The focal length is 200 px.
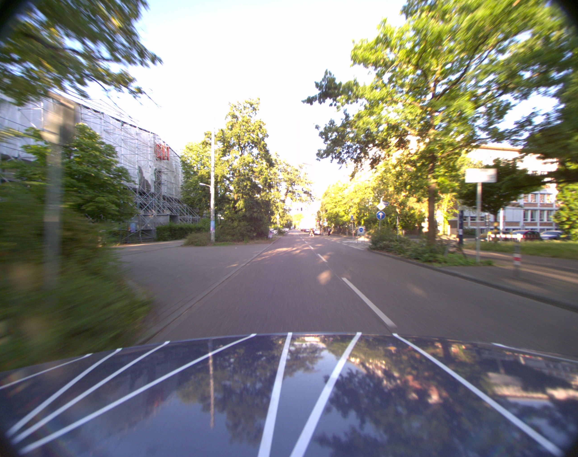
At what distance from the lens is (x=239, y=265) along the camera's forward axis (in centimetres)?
903

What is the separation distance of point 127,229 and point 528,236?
37444 millimetres

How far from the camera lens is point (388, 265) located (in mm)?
8690

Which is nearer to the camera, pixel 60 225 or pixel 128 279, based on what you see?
pixel 60 225

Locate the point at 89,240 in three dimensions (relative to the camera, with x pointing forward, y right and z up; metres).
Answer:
(5.27, -5.10, -0.30)

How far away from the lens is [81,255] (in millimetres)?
4789

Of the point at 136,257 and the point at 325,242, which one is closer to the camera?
the point at 136,257

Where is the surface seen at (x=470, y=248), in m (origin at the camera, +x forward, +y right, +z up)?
(13.40, 12.02, -1.32)

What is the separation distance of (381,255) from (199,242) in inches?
524

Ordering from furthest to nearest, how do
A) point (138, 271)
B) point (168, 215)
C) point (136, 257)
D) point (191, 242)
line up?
point (168, 215) > point (191, 242) > point (136, 257) > point (138, 271)

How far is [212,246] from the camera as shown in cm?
1664

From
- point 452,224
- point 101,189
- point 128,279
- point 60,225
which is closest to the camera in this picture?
point 60,225

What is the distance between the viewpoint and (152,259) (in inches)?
405

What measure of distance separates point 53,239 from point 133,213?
15.0 metres

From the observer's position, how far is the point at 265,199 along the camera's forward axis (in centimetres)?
2065

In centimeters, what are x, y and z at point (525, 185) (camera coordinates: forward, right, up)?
(956, 1117, 204)

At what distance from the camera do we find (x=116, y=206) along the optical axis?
1657cm

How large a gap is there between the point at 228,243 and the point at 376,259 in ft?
40.7

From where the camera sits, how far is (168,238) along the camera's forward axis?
22.3 m

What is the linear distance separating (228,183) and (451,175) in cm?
1866

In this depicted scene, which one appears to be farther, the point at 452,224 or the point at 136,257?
the point at 452,224

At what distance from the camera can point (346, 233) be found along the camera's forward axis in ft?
137

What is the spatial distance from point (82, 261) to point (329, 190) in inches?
1970
